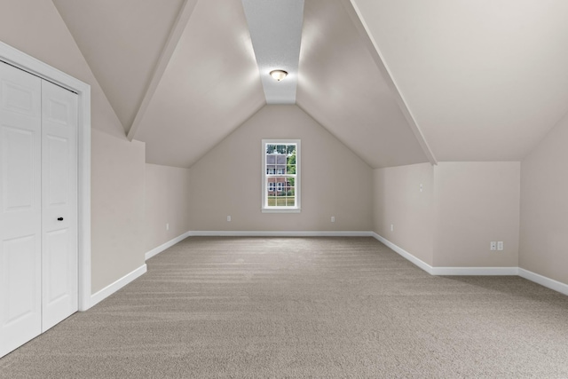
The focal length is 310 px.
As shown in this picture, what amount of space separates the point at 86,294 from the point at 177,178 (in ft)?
11.7

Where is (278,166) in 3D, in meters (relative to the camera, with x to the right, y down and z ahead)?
(-0.13, -0.53, 7.09)

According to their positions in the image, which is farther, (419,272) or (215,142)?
(215,142)

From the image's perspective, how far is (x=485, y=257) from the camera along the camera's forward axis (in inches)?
159

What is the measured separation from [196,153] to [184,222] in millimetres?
1521

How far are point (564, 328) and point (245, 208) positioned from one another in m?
5.52

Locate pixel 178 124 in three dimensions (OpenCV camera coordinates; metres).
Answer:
(-1.54, -0.95, 4.48)

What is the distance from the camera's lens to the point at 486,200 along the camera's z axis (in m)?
4.01

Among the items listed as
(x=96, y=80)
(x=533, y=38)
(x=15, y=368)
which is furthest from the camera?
(x=96, y=80)

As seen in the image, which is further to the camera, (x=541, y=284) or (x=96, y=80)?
(x=541, y=284)

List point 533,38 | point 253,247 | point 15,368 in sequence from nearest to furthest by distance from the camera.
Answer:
point 15,368 < point 533,38 < point 253,247

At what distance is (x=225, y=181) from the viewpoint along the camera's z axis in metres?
6.96

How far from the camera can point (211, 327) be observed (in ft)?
8.38

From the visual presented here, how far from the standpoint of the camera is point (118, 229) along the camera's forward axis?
3.49 metres

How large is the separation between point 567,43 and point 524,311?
2405 mm

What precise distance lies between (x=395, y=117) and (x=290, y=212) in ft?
12.3

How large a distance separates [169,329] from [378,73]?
3.13 m

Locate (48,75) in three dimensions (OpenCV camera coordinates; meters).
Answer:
(-1.87, -0.91, 2.44)

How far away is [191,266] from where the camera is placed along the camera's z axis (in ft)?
14.6

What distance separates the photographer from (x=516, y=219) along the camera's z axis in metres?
4.01

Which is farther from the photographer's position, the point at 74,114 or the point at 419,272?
the point at 419,272

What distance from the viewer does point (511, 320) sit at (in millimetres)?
2689

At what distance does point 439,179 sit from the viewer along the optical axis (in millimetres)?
4031
